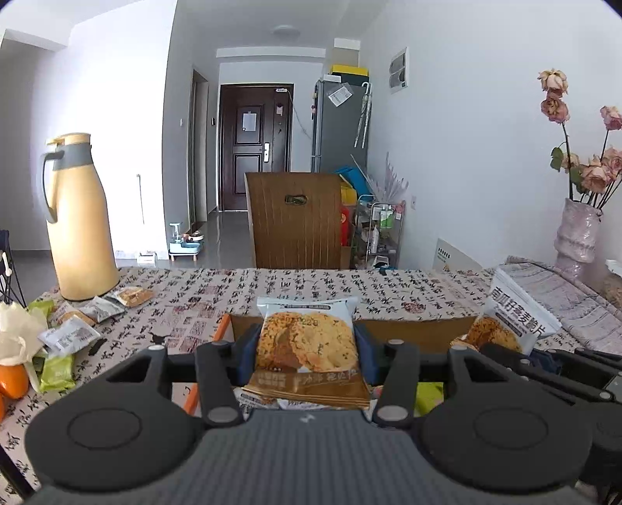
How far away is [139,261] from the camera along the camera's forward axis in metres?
2.397

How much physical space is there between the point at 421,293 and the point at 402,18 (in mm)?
2336

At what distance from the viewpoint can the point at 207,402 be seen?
0.206 ft

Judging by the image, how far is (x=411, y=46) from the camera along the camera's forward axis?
1.602 meters

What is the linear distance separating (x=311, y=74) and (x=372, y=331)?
15.404ft

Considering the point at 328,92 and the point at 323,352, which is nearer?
the point at 323,352

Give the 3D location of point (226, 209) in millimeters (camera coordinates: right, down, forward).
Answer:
(-1289, -770, 4425)

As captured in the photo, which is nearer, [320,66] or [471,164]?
[471,164]

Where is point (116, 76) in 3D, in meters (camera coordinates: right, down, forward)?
(-1.796, -1.706, 1.863)

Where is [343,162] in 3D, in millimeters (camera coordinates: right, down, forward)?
(356, -991, 2884)

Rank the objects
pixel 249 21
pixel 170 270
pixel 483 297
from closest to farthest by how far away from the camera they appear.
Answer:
pixel 483 297 → pixel 170 270 → pixel 249 21

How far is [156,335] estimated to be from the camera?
36.9 centimetres

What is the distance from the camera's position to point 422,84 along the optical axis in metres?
1.557

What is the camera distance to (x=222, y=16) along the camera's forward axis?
7.736 ft

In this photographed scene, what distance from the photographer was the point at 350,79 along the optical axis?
261.3cm

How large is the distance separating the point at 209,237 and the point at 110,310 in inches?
117.55

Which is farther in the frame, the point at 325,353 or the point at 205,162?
the point at 205,162

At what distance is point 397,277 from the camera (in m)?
0.604

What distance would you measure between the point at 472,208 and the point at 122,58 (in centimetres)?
306.7

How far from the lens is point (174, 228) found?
263.5 cm

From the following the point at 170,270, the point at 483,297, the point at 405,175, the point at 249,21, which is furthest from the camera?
the point at 249,21

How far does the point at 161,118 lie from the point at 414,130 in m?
2.086

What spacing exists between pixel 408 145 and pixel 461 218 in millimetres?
850
